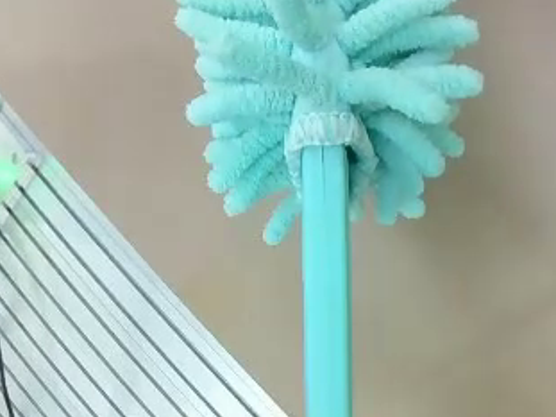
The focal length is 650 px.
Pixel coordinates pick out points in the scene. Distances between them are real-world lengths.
| pixel column 476, row 276 / pixel column 88, row 83 distance | 12.2 in |
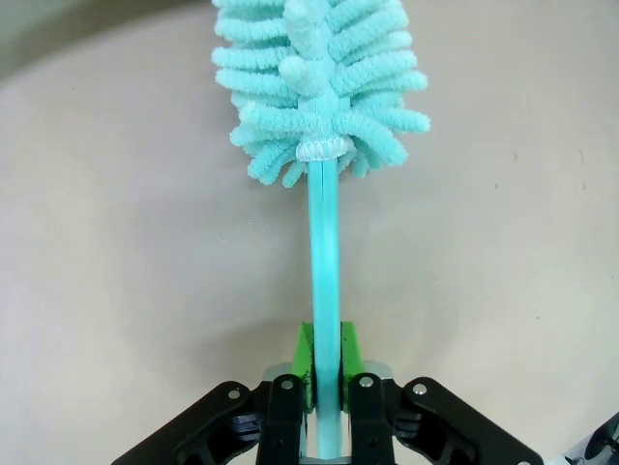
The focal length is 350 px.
| pixel column 273, row 153 / pixel column 345, row 318 distance | 3.8 in |
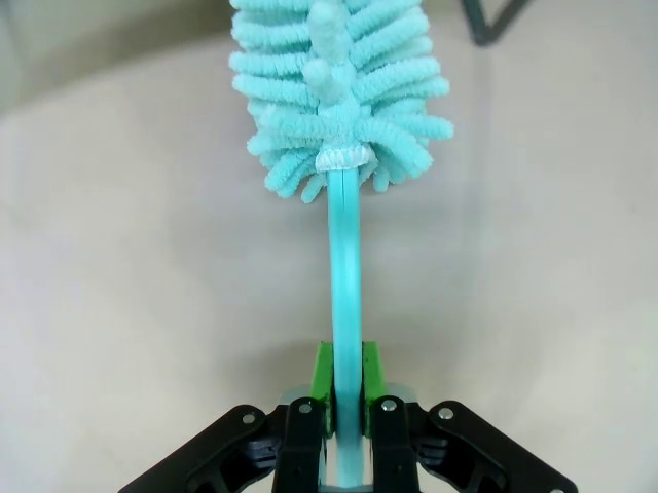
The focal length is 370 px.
| pixel column 43, row 427 / pixel column 358, row 334 distance | 11.1 in |
